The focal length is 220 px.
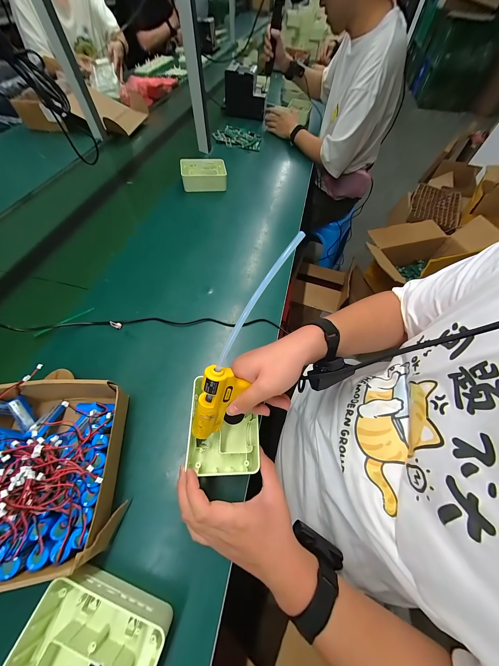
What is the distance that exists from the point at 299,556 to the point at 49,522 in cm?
29.8

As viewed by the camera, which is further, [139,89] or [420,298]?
[139,89]

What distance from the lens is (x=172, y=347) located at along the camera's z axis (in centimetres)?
46.1

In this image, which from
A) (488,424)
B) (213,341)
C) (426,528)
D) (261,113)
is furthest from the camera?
(261,113)

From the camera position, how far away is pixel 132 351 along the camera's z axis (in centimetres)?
45.3

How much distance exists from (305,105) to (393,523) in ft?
4.83

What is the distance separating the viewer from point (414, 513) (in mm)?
241

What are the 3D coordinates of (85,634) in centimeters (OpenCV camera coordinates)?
(-18.9, 34.8, 25.6)

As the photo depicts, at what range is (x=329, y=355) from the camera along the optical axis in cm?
32.5

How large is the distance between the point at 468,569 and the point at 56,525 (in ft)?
1.35

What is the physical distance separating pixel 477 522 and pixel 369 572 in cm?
24.8

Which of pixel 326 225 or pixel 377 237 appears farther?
pixel 326 225

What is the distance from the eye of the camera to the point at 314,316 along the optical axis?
1.14m

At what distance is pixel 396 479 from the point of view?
10.91 inches

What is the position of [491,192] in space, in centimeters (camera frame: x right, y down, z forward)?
(123.9, -71.8, 113.4)

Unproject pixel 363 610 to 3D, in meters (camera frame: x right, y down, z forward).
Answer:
(0.140, 0.342, 0.268)

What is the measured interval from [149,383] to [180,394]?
65 mm

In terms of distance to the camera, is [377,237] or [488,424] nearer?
[488,424]

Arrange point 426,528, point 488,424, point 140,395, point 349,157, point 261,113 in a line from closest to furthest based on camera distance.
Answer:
point 488,424 → point 426,528 → point 140,395 → point 349,157 → point 261,113

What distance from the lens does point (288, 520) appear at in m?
0.30

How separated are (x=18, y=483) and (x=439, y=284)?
1.934ft

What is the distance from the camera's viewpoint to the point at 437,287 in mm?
310

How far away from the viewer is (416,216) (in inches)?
57.58
